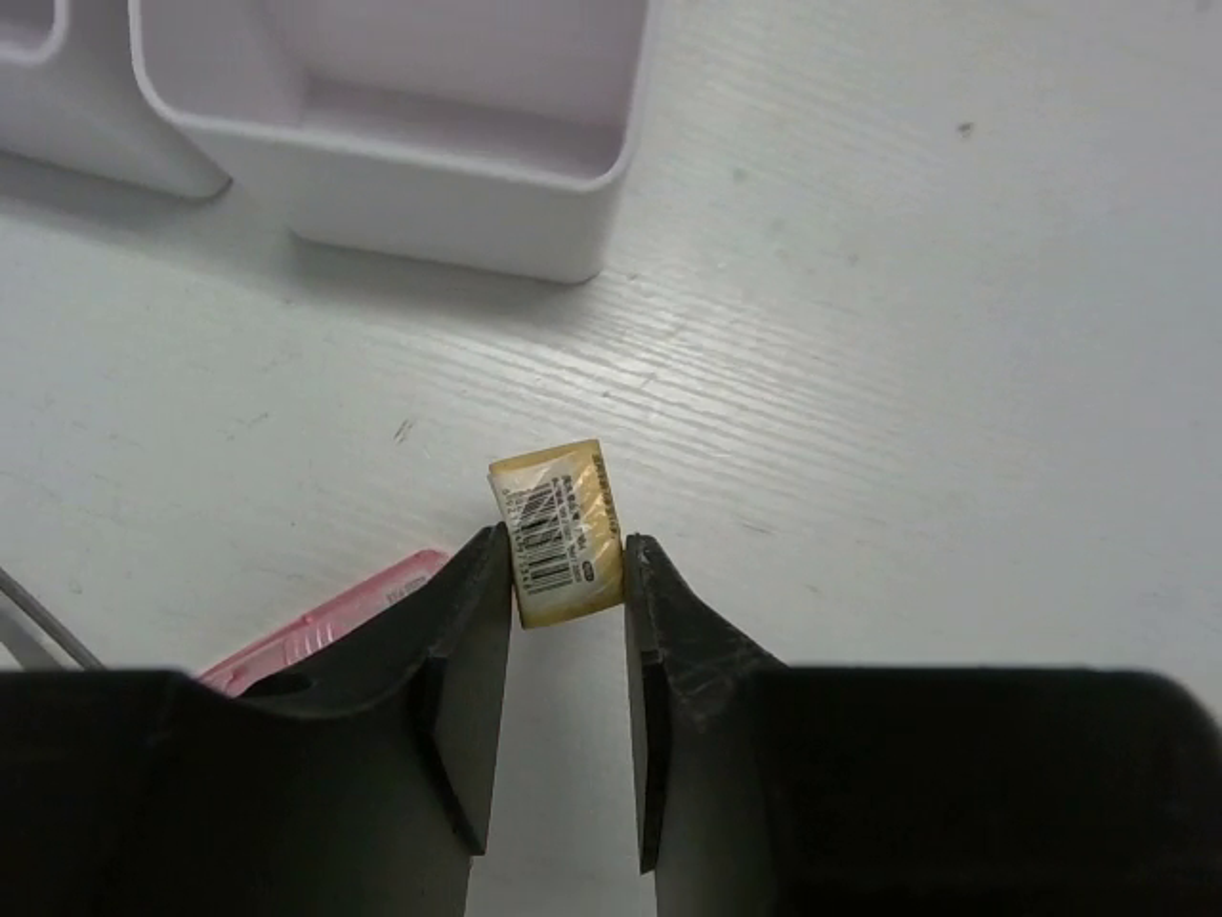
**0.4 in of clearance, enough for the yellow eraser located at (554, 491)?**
no

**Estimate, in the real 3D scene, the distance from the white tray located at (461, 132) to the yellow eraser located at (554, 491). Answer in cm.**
about 12.7 cm

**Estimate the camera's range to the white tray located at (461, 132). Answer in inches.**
about 8.4 in

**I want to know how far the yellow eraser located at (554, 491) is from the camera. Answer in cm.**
about 14.0 cm

